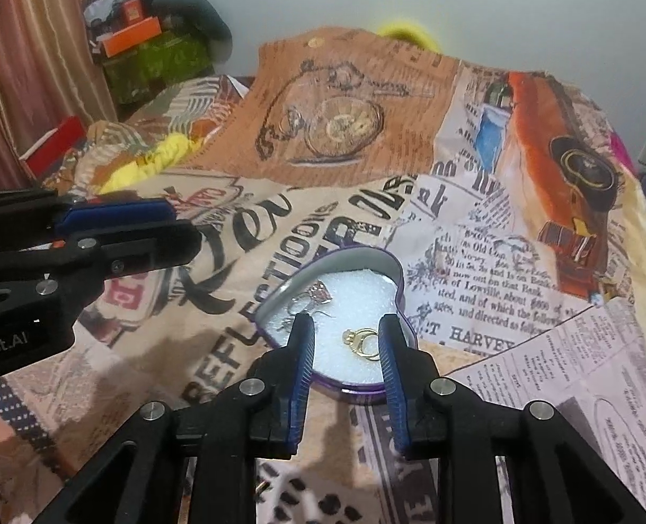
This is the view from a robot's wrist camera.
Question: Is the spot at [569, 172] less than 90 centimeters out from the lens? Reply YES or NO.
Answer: YES.

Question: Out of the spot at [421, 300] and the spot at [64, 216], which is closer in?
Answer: spot at [64, 216]

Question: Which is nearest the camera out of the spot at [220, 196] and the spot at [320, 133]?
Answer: spot at [220, 196]

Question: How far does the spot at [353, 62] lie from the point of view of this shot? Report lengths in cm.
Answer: 50.3

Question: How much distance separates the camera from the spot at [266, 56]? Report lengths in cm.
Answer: 55.9

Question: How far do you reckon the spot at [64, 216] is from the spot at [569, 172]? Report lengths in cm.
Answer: 59.7

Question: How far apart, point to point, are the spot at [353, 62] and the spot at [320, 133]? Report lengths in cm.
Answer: 16.2

